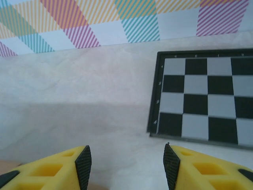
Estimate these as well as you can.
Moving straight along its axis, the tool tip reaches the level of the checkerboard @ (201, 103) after 167 mm.
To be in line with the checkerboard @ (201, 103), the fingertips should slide 131 mm right.
